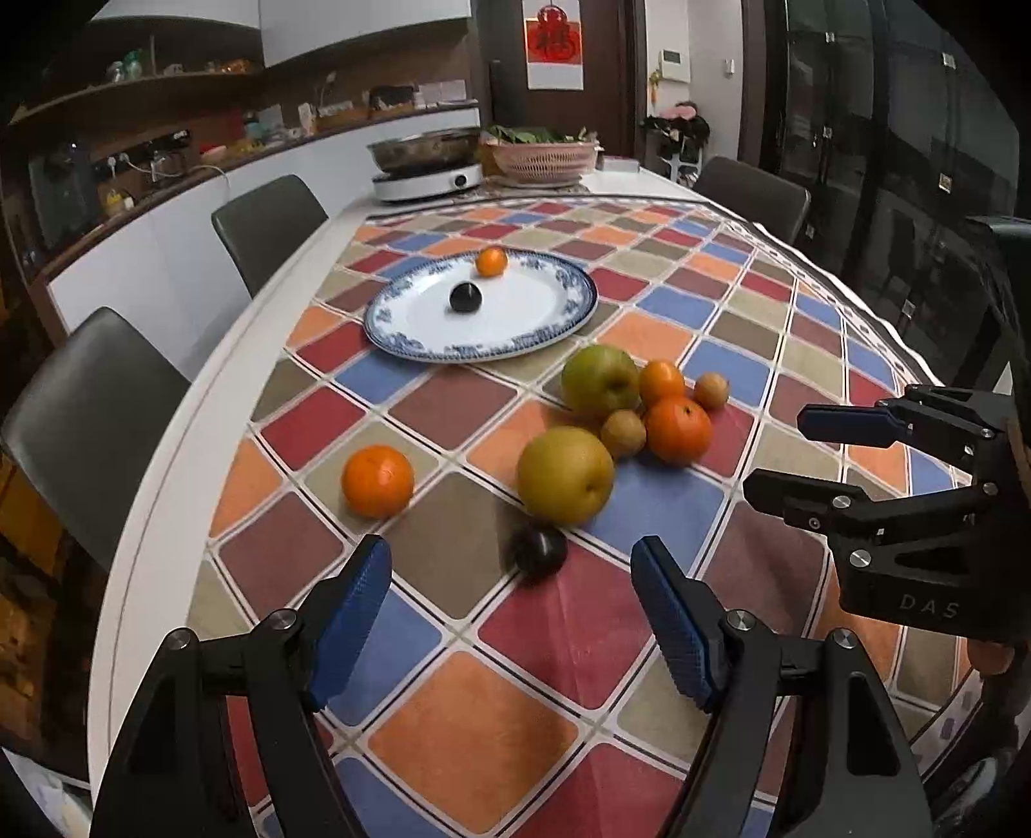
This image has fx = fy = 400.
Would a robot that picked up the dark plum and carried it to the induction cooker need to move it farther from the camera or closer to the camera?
farther
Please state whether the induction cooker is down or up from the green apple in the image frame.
up
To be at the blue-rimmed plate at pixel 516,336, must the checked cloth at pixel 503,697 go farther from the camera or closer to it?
farther
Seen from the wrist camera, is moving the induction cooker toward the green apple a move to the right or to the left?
right
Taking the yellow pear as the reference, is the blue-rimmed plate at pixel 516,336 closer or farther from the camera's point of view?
farther
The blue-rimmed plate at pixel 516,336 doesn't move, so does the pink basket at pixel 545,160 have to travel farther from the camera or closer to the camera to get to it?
closer
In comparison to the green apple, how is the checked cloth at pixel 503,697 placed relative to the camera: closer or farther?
closer
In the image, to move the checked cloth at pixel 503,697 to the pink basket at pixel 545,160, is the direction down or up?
up
